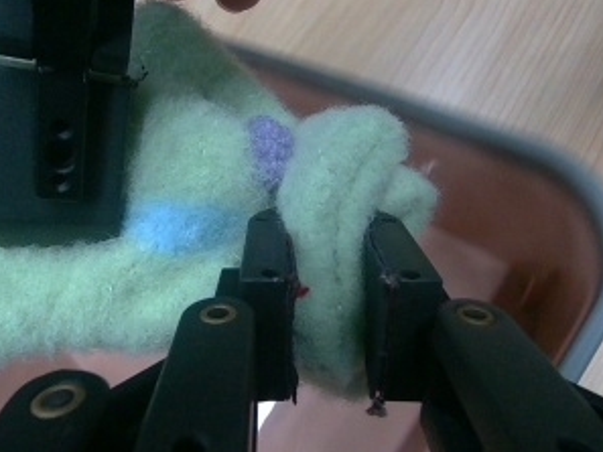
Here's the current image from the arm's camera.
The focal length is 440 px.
[request] Which one is deeper in the image, pixel (388, 436) or pixel (561, 181)?
[reply] Pixel (388, 436).
[request] Which one is deeper in the image, pixel (421, 69) or pixel (120, 307)?
[reply] Pixel (421, 69).
[request] Which one is deeper in the image, pixel (319, 43) or pixel (145, 13)?
[reply] Pixel (319, 43).
[request] How long would a straight line from pixel (145, 13) to pixel (37, 252) be?
[reply] 6.4 centimetres.
[request] Tell me the distance between pixel (421, 69) and pixel (388, 436).
[reply] 19.7 centimetres.
[request] Depth reading at pixel (37, 252)?
[reply] 9.6 centimetres.
